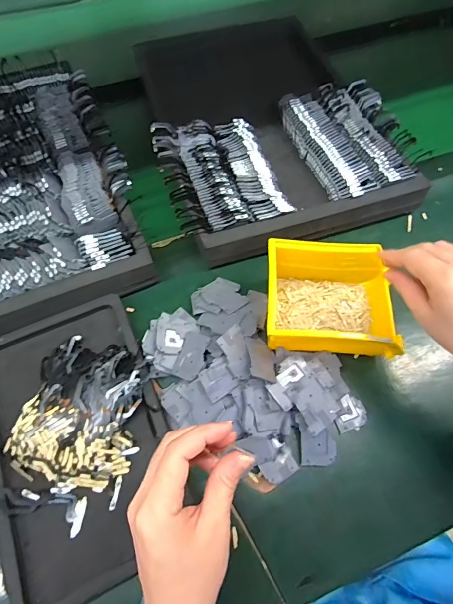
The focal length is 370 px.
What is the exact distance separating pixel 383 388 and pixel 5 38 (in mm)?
1186

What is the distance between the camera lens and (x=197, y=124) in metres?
0.491

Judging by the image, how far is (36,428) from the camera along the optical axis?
0.335m

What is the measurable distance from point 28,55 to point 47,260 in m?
0.388

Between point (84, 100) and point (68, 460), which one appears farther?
point (84, 100)

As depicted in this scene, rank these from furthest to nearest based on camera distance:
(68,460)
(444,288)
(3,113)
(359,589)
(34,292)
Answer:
1. (3,113)
2. (359,589)
3. (34,292)
4. (68,460)
5. (444,288)

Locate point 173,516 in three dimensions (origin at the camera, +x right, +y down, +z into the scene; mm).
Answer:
(-30, 123, 217)

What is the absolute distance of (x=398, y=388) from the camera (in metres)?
0.393

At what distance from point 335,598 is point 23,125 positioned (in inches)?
28.47

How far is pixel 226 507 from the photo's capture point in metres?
0.232

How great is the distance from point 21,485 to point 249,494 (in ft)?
0.666

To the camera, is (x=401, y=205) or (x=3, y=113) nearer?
(x=401, y=205)

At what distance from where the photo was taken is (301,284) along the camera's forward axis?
1.411 ft

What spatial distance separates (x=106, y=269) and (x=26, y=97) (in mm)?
334

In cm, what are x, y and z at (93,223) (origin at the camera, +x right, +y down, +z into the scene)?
(-15.1, -9.0, 41.8)

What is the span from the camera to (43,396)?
1.156 ft

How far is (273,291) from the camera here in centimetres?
35.7

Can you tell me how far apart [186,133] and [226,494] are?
17.13 inches

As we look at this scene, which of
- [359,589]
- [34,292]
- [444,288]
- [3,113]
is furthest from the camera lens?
[3,113]

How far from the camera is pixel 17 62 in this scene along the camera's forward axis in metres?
0.555

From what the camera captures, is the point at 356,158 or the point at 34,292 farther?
the point at 356,158

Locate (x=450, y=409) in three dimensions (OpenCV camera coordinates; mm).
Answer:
(235, 112, 383)

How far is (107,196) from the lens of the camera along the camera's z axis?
440 millimetres
